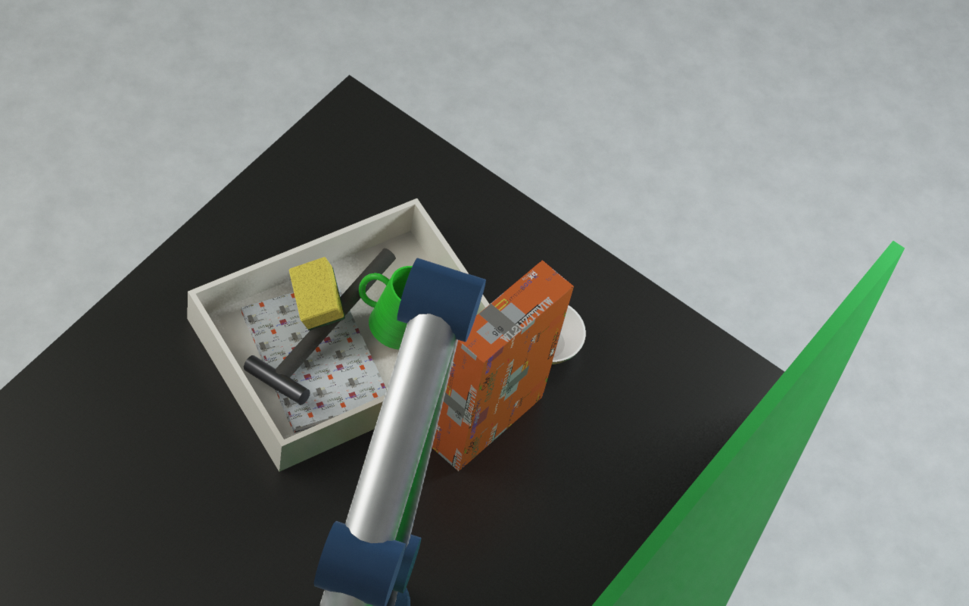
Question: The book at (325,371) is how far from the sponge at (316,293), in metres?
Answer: Approximately 0.12 meters.

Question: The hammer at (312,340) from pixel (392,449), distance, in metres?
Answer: 0.78 meters or so.

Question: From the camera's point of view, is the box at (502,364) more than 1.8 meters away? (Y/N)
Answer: Y.

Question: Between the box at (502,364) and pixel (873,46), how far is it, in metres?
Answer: Best guess: 2.16 meters.

